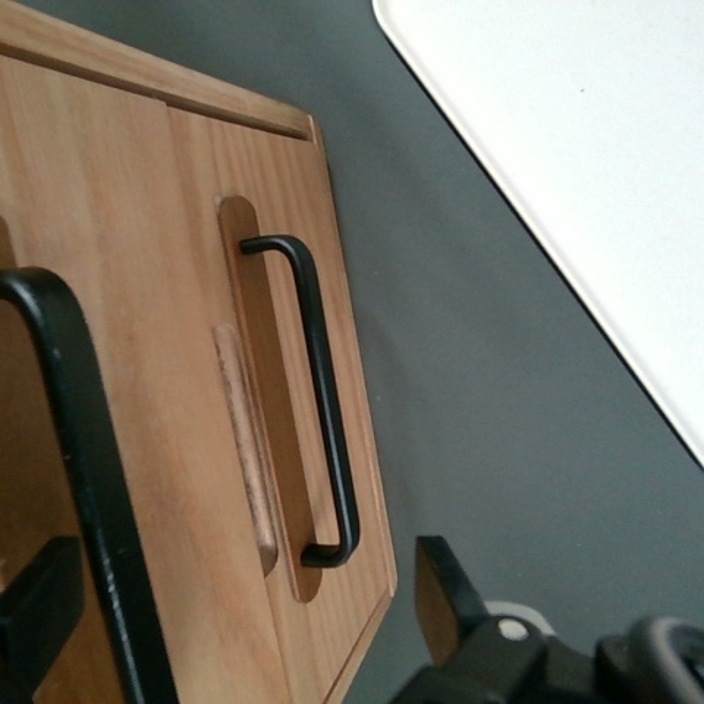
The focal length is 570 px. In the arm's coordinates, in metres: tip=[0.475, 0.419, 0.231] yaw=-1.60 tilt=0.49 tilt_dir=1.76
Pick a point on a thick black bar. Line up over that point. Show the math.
Thick black bar: pixel (82, 440)
Spot straight below the gripper: (442, 351)
Gap right in the image ~ -0.028 m
Gap up in the image ~ 0.035 m (as if seen from straight overhead; perspective puts the point's pixel below the landing spot)
Image right, in the arm's axes = (cos(yaw), sin(yaw)) = (cos(-1.60), sin(-1.60)) = (-0.029, -1.000)
Image up, in the arm's axes = (-sin(yaw), cos(yaw)) = (1.000, -0.029)
Move = gap right * image right + gap up * image up = -0.028 * (-0.029, -1.000) + 0.035 * (1.000, -0.029) = (0.036, 0.027) m
Target = tip + move = (0.475, 0.419) + (0.036, 0.027) = (0.511, 0.446) m
Length of the move = sqrt(0.036**2 + 0.027**2) = 0.045 m
Lined up already (within 0.02 m)? 0.045 >= 0.02, so no
